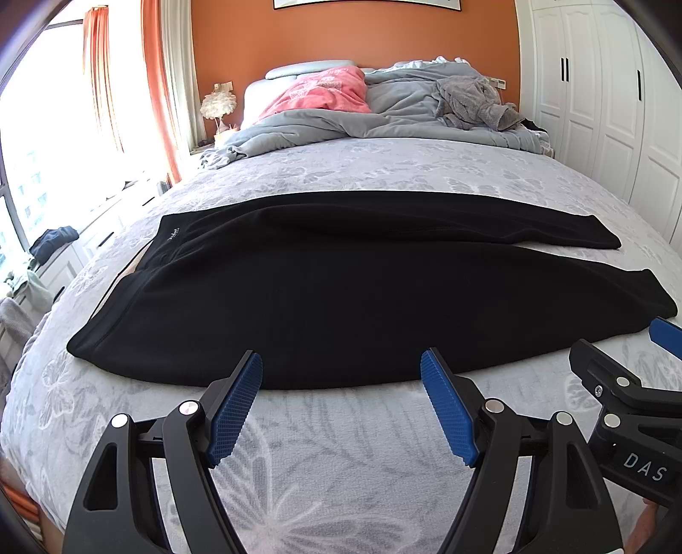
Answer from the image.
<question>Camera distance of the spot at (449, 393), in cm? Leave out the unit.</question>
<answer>8.4</answer>
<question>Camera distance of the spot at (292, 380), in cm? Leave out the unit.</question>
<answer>18.3</answer>
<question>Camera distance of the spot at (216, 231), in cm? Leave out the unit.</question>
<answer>29.6</answer>
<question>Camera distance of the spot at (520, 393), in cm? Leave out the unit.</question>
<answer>16.0</answer>
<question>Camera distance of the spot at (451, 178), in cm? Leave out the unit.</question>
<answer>52.7</answer>
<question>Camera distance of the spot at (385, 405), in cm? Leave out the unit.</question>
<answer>17.0</answer>
